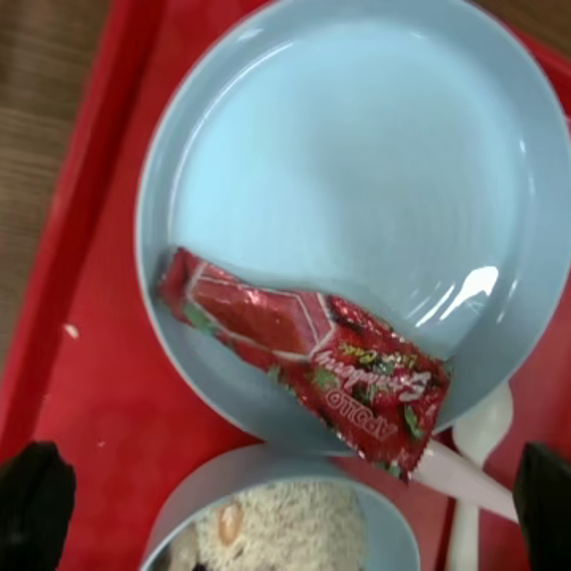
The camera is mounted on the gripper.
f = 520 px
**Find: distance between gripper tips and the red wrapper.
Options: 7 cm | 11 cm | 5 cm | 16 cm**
11 cm

